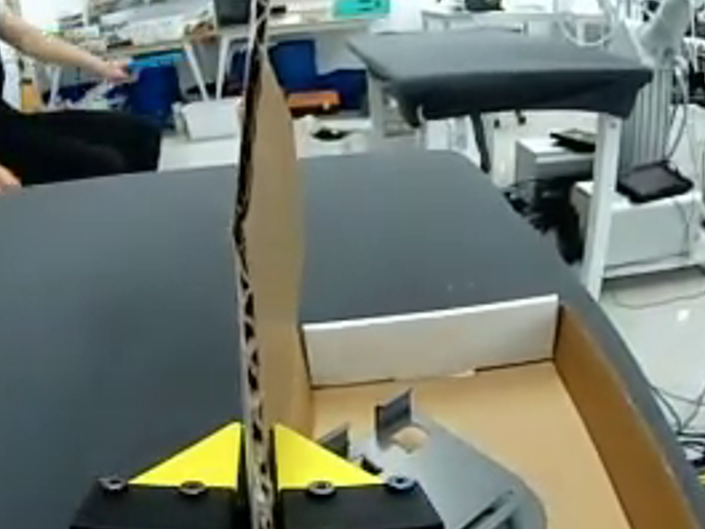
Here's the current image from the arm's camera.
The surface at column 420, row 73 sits 124.2 centimetres from the camera.
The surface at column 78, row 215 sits 56.2 centimetres from the camera.
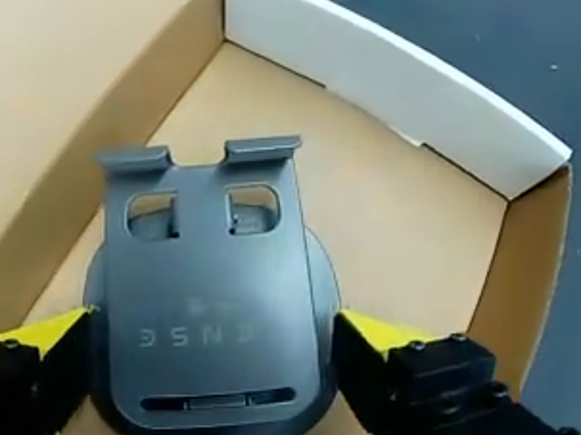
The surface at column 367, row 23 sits 11.4 centimetres from the camera.
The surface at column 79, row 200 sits 10.9 centimetres from the camera.
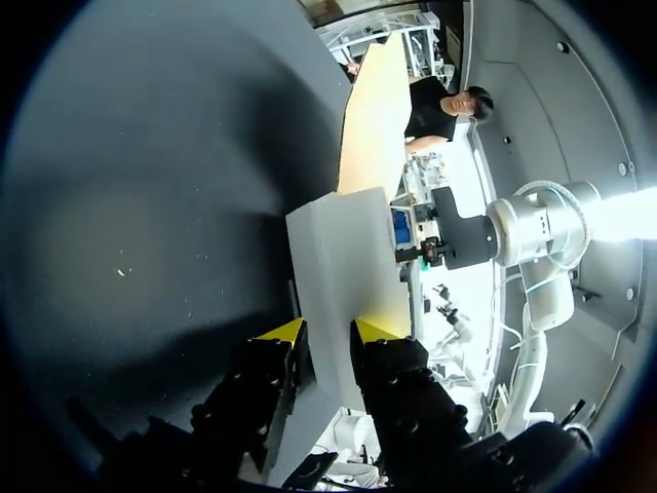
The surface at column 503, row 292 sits 348.8 centimetres from the camera.
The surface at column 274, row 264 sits 14.2 centimetres from the camera.
